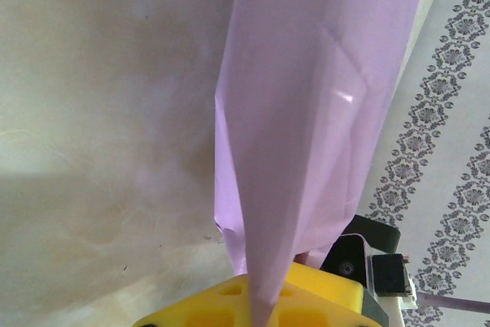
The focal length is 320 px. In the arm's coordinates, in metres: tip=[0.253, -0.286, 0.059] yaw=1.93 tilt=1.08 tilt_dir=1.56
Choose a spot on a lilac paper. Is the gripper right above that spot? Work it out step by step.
Lilac paper: pixel (316, 46)
Where the gripper would land: (145, 229)
Offset right in the image ≈ 0.031 m
Offset up in the image ≈ 0.061 m
Image right, in the arm's axes = (cos(yaw), sin(yaw)) = (cos(1.93), sin(1.93)) = (-0.352, 0.936)
Image up, in the arm's axes = (-sin(yaw), cos(yaw)) = (-0.936, -0.352)
Move = offset right × image right + offset up × image up = 0.031 × (-0.352, 0.936) + 0.061 × (-0.936, -0.352) = (-0.068, 0.008) m
New position = tip + move = (0.253, -0.286) + (-0.068, 0.008) = (0.185, -0.278) m
Distance to move = √((-0.068)² + 0.008²) = 0.068 m
Lined up (within 0.02 m)? 0.068 ≥ 0.02, so no
